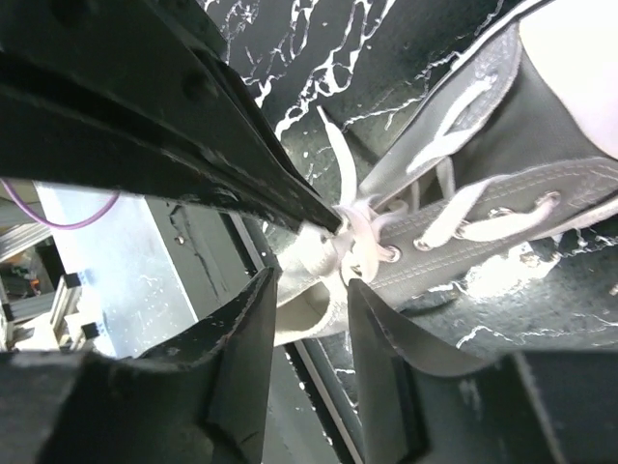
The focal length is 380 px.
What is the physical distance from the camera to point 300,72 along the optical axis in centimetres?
26.5

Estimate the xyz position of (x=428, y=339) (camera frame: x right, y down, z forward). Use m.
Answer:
(0.026, 0.024, 0.086)

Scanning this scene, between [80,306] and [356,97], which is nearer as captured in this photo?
[356,97]

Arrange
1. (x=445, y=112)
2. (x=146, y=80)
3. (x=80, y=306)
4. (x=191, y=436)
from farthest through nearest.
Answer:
(x=80, y=306), (x=445, y=112), (x=146, y=80), (x=191, y=436)

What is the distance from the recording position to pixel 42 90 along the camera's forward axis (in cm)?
7.6

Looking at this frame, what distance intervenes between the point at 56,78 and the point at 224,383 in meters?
0.071

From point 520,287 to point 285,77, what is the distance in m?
0.208

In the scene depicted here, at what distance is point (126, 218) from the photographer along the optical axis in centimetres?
51.2

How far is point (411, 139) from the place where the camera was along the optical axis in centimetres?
18.8

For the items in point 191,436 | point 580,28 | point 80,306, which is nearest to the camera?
point 191,436

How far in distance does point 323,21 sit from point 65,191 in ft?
2.066

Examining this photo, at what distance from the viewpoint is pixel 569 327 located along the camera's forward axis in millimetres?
183

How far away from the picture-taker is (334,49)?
0.243 metres

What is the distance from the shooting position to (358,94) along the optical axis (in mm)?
237

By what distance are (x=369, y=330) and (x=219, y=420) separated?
4.2cm

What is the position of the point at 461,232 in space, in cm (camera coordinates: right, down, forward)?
(6.0, -0.1, 15.4)

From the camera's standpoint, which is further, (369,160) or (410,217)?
(369,160)

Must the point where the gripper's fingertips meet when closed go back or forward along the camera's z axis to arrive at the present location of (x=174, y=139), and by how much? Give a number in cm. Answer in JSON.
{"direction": "back", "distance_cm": 4.5}

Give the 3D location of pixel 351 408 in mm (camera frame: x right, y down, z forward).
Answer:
(30, 136, 297)

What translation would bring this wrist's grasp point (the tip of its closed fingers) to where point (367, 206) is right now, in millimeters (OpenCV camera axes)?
(26, -33, 22)

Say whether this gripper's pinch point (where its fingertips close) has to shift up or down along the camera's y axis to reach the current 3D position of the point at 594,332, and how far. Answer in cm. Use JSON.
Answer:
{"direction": "down", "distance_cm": 2.6}

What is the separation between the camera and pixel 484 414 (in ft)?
0.129

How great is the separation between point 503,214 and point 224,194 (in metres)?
0.103

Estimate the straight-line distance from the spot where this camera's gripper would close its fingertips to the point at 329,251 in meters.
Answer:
0.033

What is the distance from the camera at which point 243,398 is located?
0.293 feet

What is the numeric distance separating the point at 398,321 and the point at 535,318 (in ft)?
0.441

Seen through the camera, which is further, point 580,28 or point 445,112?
point 445,112
